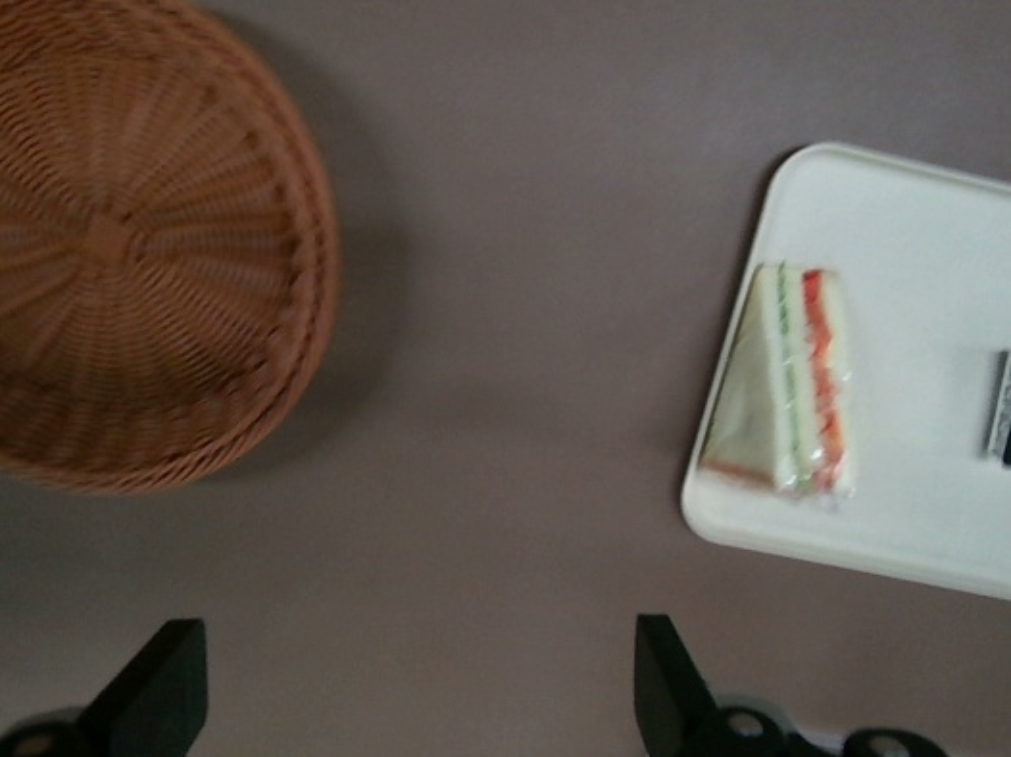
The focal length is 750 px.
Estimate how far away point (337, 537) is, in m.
0.502
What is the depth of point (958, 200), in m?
0.463
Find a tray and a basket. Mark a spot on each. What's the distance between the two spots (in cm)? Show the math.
Tray: pixel (963, 269), depth ≈ 47.1 cm
Basket: pixel (122, 227), depth ≈ 44.9 cm
Difference in the image plane ≈ 52.4 cm
Depth difference = 47.1 − 44.9 = 2.2 cm
Straight-line distance = √(difference in the image plane² + depth difference²) = √(52.4² + 2.2²) = 52.4 cm
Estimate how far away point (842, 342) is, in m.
0.472
